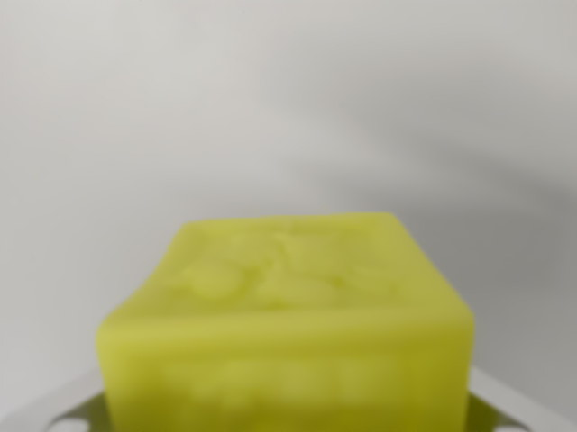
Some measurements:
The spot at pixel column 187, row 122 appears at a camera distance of 0.225 meters.
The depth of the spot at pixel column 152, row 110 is 0.223 meters.
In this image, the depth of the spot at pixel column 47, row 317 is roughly 0.254 meters.
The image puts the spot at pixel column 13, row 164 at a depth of 0.231 meters.
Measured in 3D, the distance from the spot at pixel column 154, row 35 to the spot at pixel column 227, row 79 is 0.038 meters.
